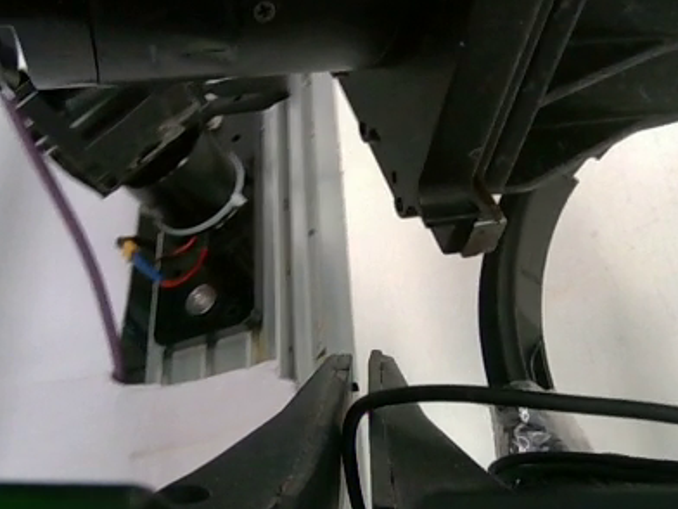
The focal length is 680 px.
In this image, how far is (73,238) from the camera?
51.1 centimetres

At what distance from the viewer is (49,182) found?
0.56 m

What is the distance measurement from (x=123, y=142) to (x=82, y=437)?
0.18 metres

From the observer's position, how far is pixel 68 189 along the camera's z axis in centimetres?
54.8

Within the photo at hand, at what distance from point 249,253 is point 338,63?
32.3 centimetres

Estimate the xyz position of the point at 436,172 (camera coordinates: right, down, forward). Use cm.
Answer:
(1.6, -1.3, 11.1)

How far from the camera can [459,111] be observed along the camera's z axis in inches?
4.01

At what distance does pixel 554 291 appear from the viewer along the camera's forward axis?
33.0cm

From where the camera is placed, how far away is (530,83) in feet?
0.37

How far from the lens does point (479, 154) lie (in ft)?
0.36

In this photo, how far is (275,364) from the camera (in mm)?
377

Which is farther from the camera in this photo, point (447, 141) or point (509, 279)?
point (509, 279)

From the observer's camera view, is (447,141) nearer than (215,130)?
Yes

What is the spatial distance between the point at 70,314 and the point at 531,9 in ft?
1.44

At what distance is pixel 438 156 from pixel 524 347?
0.07 metres

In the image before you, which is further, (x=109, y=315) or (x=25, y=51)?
(x=109, y=315)

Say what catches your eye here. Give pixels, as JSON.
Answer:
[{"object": "thin dark cable", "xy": [665, 418]}]

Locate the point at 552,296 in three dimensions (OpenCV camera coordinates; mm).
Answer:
(106, 21, 329)
